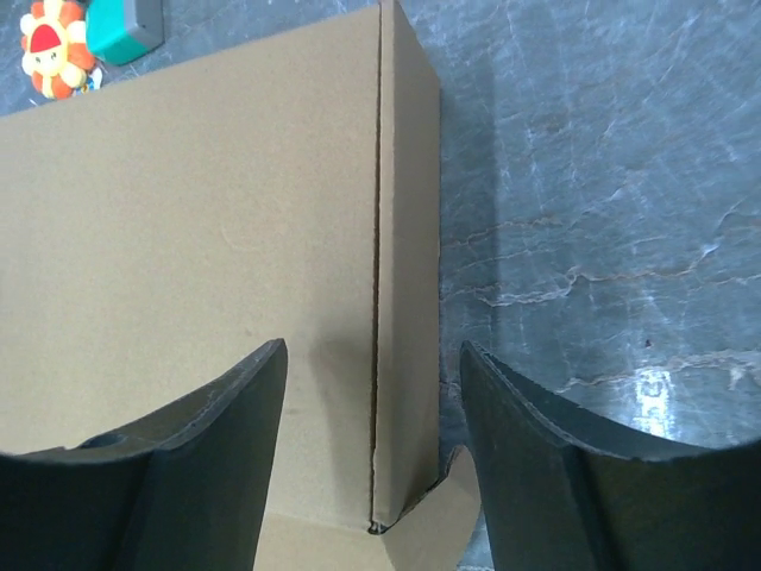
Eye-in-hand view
Where would you grab the paper box at x=209, y=207, its right or left side, to pull it out toward the nearest side edge of the image?
left

Suppose the flower toy at x=60, y=62 gets nudged to the right in the picture; would it end up more centred?
yes

